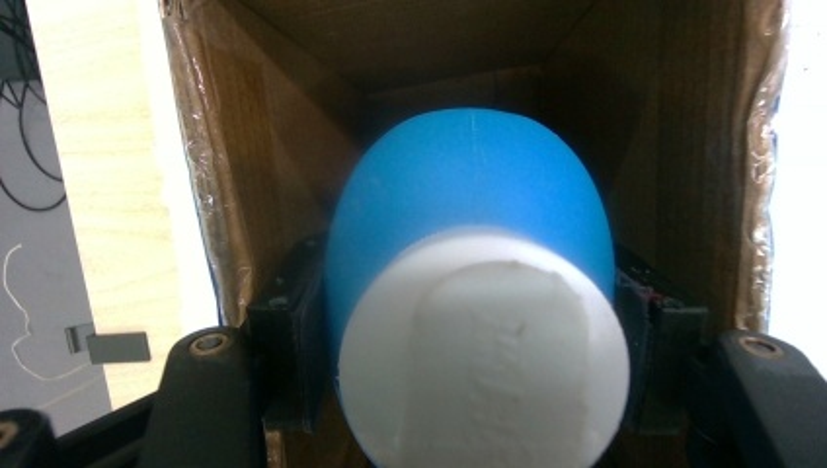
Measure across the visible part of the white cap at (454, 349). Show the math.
Real size ≈ 3.9 cm
Edge pixels: (342, 349), (625, 349)
Size in pixels = 625 - 342 = 283 px
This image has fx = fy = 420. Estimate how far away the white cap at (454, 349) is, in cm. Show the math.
Distance from the camera = focal length × real size / size in pixels = 420 × 3.9 / 283 = 5.8 cm
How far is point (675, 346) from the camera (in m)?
0.069
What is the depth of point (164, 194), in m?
0.270
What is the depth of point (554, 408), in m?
0.058
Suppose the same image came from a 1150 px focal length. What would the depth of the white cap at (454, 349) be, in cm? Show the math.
Distance from the camera = focal length × real size / size in pixels = 1150 × 3.9 / 283 = 15.8 cm
